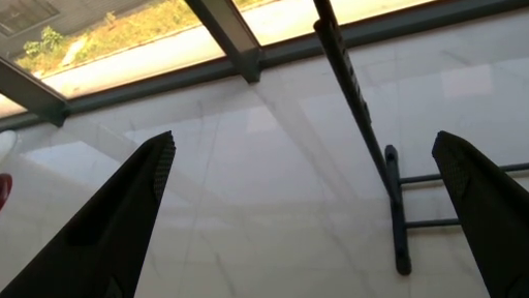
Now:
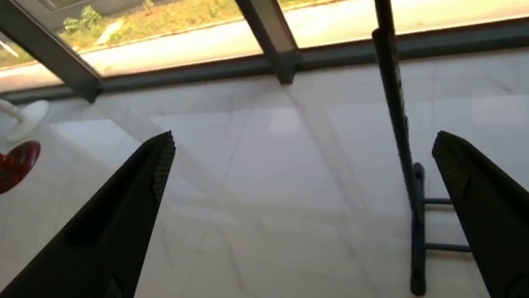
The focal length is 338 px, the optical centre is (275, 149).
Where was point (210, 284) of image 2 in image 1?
[201, 293]
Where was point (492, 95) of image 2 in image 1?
[453, 69]
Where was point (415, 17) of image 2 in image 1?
[376, 0]
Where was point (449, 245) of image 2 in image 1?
[429, 221]
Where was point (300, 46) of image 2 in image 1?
[262, 43]
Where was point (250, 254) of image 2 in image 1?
[237, 257]
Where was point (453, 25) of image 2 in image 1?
[408, 5]
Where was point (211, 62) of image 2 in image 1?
[176, 70]
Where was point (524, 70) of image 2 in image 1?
[480, 42]
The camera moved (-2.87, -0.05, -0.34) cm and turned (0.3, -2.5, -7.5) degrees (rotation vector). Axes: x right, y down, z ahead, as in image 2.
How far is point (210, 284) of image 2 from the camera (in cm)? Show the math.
Match in image 1: (201, 293)
Lens distortion: small
With the camera's turn undone = (201, 293) rotated by (-0.3, 2.5, 7.5) degrees = (198, 284)
Parallax in x = 198 - 210 = -12 px
Pixels from centre = 198 - 275 = -77 px
Depth = (focal length · move right - pixels from centre · move ahead) / parallax = (338 · (-2.87) - (-77) · (-0.34)) / (-12) = (-970.06 - 26.18) / (-12) = -996.24 / (-12) = 83.0 cm
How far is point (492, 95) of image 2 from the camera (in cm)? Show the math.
Match in image 1: (453, 69)
Lens distortion: small
With the camera's turn undone = (453, 69) rotated by (-0.3, 2.5, 7.5) degrees = (481, 94)
Parallax in x = 481 - 492 = -11 px
Pixels from centre = 481 - 275 = 206 px
Depth = (focal length · move right - pixels from centre · move ahead) / parallax = (338 · (-2.87) - 206 · (-0.34)) / (-11) = (-970.06 - (-70.04)) / (-11) = -900.02 / (-11) = 81.8 cm
